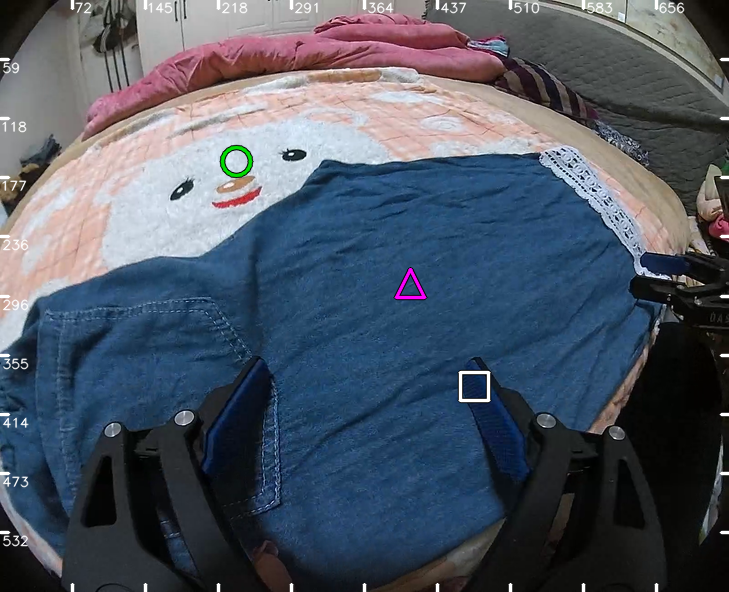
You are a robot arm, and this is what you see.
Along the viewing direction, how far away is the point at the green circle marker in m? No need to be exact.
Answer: Close to 0.24 m.
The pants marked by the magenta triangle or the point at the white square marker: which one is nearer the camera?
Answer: The point at the white square marker is the nearer one.
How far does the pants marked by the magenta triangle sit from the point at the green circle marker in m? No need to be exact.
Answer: It's about 0.22 m.
